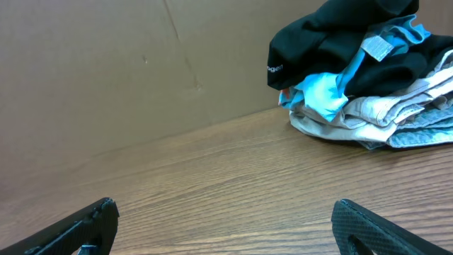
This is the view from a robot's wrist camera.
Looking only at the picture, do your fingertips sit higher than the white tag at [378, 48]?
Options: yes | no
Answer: no
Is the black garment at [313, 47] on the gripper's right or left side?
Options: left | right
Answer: right
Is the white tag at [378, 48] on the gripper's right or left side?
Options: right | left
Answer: right
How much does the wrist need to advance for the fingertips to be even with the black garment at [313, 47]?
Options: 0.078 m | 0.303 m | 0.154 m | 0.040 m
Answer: 0.303 m
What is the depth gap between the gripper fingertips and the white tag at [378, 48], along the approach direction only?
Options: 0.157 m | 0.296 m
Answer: 0.296 m
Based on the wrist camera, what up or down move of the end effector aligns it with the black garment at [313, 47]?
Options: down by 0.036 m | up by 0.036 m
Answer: up by 0.036 m
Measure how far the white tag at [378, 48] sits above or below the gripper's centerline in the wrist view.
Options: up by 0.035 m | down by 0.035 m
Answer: up by 0.035 m
